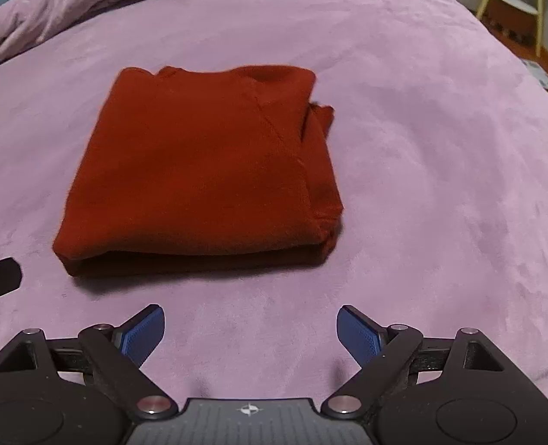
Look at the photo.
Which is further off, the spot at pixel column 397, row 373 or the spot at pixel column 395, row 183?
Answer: the spot at pixel column 395, row 183
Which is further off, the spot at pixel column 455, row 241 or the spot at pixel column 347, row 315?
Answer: the spot at pixel column 455, row 241
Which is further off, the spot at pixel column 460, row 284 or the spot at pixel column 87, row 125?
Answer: the spot at pixel column 87, row 125
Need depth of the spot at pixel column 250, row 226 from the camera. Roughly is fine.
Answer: ~201 millimeters
